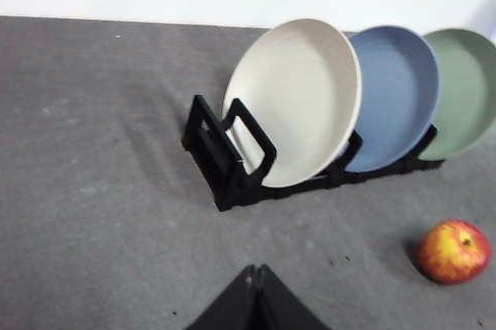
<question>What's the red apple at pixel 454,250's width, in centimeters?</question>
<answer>8.0cm</answer>
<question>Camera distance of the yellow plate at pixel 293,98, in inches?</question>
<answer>22.5in</answer>
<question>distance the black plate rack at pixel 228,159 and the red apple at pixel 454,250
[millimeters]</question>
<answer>274mm</answer>
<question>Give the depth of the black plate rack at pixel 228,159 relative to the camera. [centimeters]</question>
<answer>53.2cm</answer>
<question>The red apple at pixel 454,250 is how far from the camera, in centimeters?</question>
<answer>51.9cm</answer>
